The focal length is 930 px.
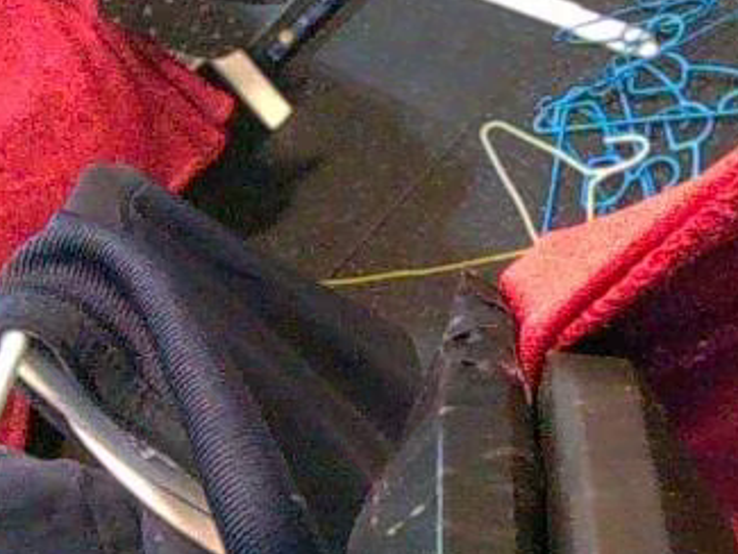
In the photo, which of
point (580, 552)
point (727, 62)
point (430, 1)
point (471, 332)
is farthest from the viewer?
point (430, 1)

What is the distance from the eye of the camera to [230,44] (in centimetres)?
104.5

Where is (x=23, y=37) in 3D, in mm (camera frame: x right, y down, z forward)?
(-393, -274, 1052)

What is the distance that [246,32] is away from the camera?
105.6 cm

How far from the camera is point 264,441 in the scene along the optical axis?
124 mm

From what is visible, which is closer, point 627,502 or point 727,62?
point 627,502

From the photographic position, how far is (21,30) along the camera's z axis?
1.05 meters

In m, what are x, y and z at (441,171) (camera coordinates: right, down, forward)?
(0.096, -0.138, 1.191)

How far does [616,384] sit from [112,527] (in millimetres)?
210

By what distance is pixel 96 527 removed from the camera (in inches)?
9.98

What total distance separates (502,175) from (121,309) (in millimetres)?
1019

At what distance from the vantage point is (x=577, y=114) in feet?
3.69

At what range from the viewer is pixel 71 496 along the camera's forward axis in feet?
0.83

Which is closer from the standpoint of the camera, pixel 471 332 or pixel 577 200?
pixel 471 332

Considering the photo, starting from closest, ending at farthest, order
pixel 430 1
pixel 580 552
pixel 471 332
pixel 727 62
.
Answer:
pixel 580 552
pixel 471 332
pixel 727 62
pixel 430 1

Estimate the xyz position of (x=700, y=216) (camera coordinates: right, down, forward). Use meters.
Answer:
(0.026, -0.005, 0.071)

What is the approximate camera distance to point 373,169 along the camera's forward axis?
125.1cm

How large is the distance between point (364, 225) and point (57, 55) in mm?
425

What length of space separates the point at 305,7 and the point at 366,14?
9.8 cm

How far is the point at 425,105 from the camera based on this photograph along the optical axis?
4.149ft

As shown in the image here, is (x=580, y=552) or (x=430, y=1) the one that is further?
(x=430, y=1)

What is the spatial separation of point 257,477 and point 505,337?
0.05m

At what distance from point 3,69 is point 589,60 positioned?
0.71 metres
